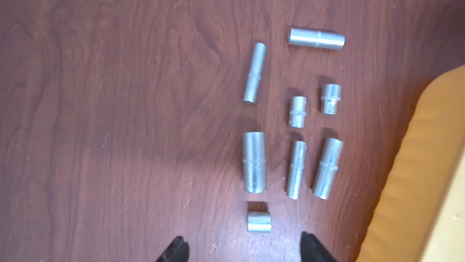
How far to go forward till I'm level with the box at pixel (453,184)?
2.4 centimeters

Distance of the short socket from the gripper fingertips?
6.8 centimeters

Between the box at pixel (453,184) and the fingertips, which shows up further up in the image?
the box at pixel (453,184)

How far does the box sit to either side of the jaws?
right 12.0 centimeters

